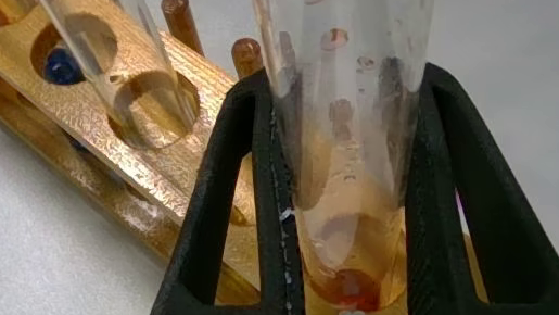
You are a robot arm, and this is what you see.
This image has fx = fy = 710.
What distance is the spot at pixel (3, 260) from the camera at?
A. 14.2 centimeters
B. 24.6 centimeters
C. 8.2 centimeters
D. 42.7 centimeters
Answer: B
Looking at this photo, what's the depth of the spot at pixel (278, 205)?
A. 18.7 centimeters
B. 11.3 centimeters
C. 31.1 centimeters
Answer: B
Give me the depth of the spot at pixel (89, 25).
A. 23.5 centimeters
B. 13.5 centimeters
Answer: B
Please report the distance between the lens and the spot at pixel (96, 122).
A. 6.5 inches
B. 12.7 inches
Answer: A
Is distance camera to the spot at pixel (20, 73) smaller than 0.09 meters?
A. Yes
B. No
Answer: B
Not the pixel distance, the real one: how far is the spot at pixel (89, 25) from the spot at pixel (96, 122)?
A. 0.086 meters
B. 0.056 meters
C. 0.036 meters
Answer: C
